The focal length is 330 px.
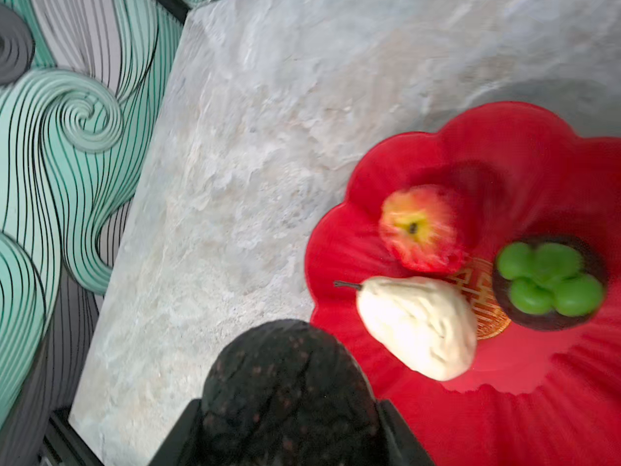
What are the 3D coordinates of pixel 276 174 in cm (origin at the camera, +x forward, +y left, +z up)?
(40.8, 4.2, 6.8)

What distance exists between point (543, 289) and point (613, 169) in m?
0.083

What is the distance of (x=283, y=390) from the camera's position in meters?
0.076

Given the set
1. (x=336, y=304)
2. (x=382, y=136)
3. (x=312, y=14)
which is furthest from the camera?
(x=312, y=14)

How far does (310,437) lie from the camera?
72 millimetres

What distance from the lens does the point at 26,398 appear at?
521 mm

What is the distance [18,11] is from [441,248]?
63.5 centimetres

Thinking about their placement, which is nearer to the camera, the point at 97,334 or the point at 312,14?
the point at 312,14

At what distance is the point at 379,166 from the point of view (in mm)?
289

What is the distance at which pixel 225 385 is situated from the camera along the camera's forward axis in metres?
0.079

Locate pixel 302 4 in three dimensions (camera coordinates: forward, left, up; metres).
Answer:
(0.453, 0.012, 0.296)

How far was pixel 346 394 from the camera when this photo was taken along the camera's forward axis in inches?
3.11

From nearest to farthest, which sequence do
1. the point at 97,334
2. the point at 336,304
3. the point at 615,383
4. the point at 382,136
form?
the point at 615,383, the point at 336,304, the point at 382,136, the point at 97,334

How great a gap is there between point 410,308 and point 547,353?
0.103 m

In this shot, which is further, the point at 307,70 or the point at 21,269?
the point at 21,269

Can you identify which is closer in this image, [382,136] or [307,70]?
[382,136]

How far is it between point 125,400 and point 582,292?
533 millimetres

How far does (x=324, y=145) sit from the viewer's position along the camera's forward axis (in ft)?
1.254

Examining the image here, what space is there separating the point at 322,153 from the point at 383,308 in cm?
20.3

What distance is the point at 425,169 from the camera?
0.932 ft

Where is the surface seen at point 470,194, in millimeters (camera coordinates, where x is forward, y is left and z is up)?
(282, -130, 30)

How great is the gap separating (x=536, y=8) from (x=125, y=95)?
0.612 meters

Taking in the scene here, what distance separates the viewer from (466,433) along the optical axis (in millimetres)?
239
